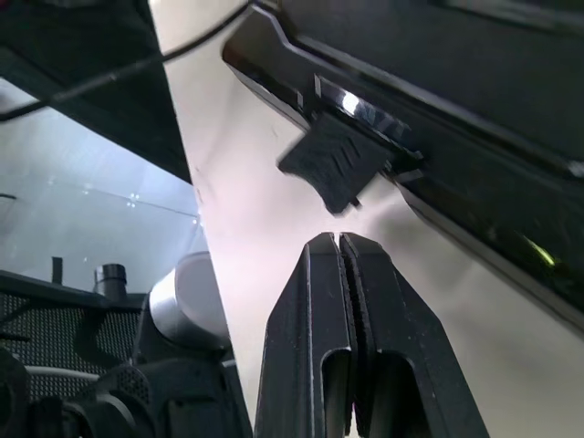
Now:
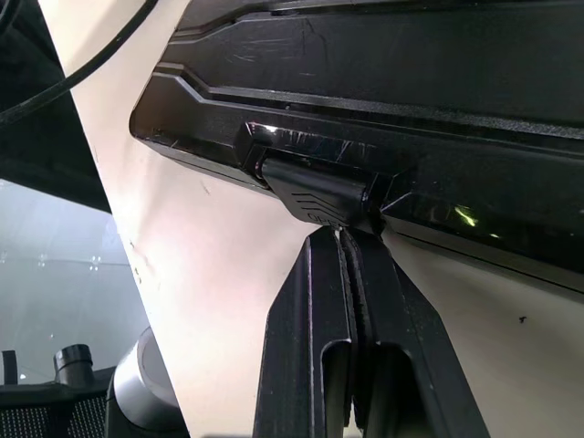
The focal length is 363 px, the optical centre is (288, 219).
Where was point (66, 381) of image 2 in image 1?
[103, 293]
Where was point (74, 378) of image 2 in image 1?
[110, 292]
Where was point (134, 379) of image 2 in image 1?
[169, 296]
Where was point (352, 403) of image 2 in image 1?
on the gripper
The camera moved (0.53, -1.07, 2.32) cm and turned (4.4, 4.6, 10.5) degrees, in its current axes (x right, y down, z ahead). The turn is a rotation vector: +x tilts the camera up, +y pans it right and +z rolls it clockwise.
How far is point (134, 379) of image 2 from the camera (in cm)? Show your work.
Same point in image 1: (169, 296)
Lens distortion: small
Without the rotation = (169, 296) rotated by (-4.4, -4.6, -10.5) degrees = (153, 353)
Parallax in y = 353 - 379 = -26 px
Pixels from centre = 353 - 219 = 134 px
Depth = (focal length * move down - pixels from centre * move ahead) / parallax = (363 * (-1.07) - 134 * 2.32) / (-26) = (-388.41 - 310.88) / (-26) = -699.29 / (-26) = 26.9 cm
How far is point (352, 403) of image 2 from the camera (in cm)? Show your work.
Same point in image 1: it moves with the camera, so can't triangulate
Depth ≈ 6.6 cm
